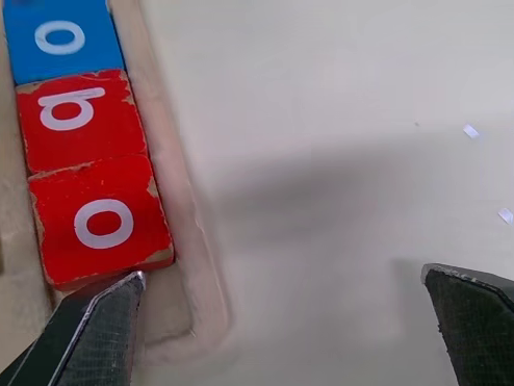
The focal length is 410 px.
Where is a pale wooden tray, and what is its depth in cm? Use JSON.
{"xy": [9, 302], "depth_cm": 10.2}
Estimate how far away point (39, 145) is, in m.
0.112
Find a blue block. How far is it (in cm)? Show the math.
Location: (58, 39)
Edge pixels: (8, 43), (114, 26)
Size in the image = √((114 − 8)² + (43 − 26)²) = 107 px
Real size ≈ 3.2 cm
Distance = focal length × real size ÷ size in the image = 410 × 3.2 ÷ 107 = 12.3 cm
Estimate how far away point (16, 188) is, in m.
0.112
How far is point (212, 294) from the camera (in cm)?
11.2
